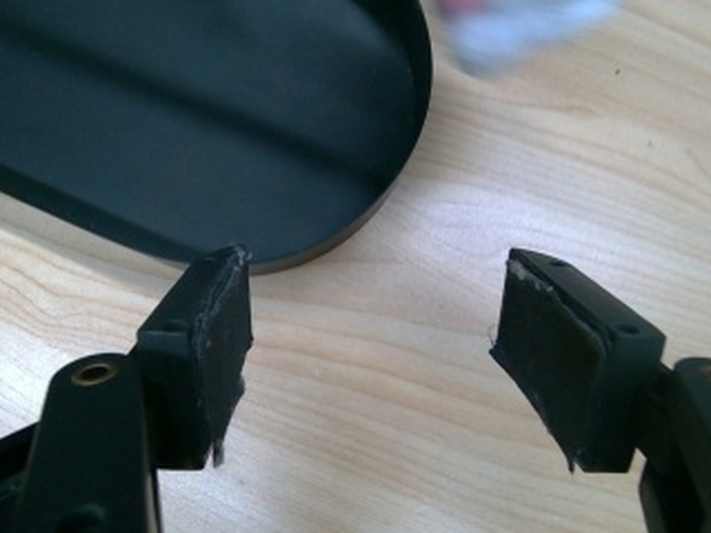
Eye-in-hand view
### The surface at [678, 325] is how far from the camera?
20.2 cm

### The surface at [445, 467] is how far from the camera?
18.8 cm

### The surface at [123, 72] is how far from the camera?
20.0 cm

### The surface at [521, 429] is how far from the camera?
19.1 cm

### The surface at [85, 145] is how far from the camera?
19.4 cm

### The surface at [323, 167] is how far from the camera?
19.9 cm

